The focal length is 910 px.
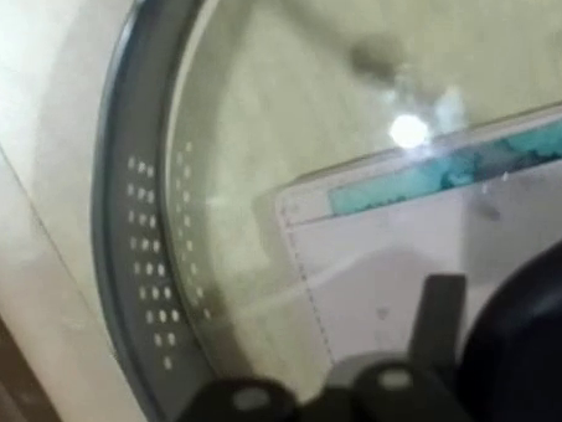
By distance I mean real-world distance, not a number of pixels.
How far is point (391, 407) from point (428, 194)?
0.104 meters

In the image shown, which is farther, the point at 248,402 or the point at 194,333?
the point at 194,333

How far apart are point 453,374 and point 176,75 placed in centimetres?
11.1

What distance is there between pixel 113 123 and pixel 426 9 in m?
0.075

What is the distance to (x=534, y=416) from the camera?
13.1cm

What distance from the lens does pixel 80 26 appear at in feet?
0.716

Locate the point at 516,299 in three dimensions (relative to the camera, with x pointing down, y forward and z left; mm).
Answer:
(13, 133, -35)

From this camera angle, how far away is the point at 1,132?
8.91 inches

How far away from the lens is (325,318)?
0.223 metres

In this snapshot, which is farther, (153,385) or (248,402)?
(153,385)

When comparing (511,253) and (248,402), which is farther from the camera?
(511,253)

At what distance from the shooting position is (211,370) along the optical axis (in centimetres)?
23.6

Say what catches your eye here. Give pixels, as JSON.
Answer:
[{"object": "pink wallet", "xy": [410, 277]}]

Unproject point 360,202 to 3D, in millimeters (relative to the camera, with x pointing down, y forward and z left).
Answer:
(-2, 215, -19)

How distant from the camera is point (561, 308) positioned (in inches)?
5.09

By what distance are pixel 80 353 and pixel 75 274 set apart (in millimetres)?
21

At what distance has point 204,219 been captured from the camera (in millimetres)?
228

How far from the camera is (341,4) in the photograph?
21.2 centimetres
